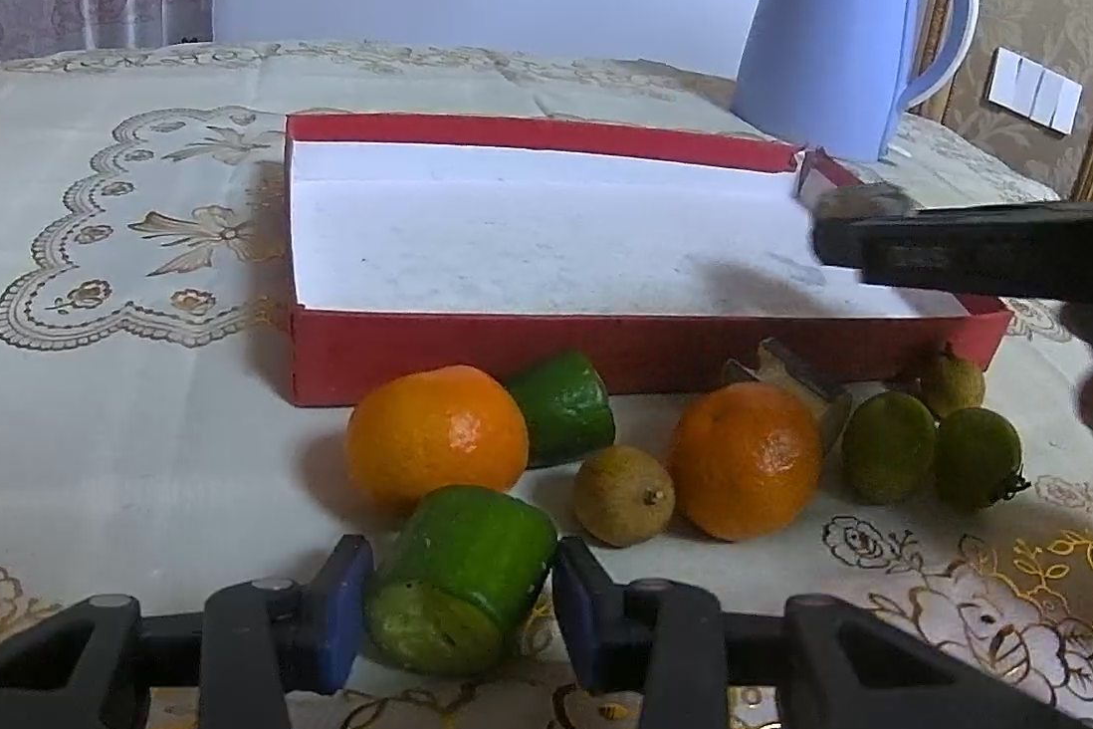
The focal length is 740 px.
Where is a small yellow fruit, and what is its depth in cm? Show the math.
Location: (622, 488)
Opposite edges: (577, 518), (667, 473)
Apparent size = sqrt((667 - 577)**2 + (518 - 473)**2) = 101 px
Physical size ~ 2.6 cm
Depth = focal length * physical size / apparent size = 740 * 2.6 / 101 = 19.0 cm
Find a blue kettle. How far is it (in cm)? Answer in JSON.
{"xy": [826, 61], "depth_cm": 52.9}
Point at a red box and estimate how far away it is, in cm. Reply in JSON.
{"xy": [495, 245], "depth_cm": 31.8}
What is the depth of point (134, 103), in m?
0.458
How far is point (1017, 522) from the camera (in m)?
0.206
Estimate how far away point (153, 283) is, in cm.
27.0
